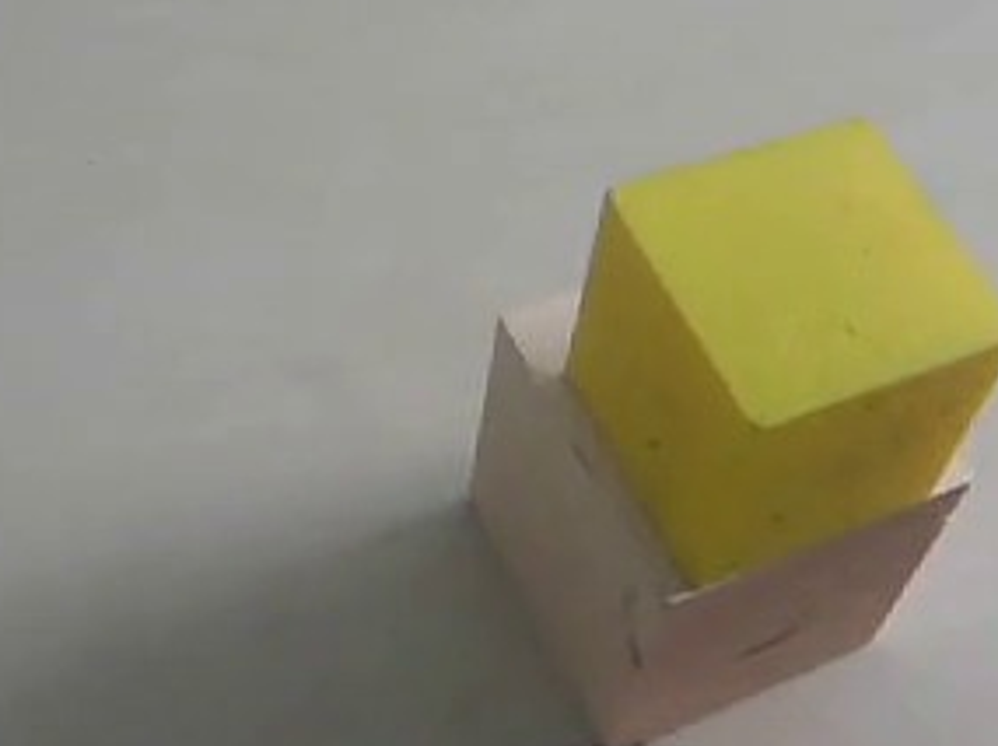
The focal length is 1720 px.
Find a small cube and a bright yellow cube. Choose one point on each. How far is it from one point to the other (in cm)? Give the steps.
Small cube: pixel (656, 649), depth ~ 36.8 cm
Bright yellow cube: pixel (796, 344), depth ~ 31.5 cm
Gap across the image ~ 6.7 cm
Depth gap = 36.8 - 31.5 = 5.3 cm
Distance = sqrt(gap across the image**2 + depth gap**2) = sqrt(6.7**2 + 5.3**2) = 8.5 cm
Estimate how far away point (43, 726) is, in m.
0.398
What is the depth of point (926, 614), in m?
0.449
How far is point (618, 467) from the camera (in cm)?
36.1
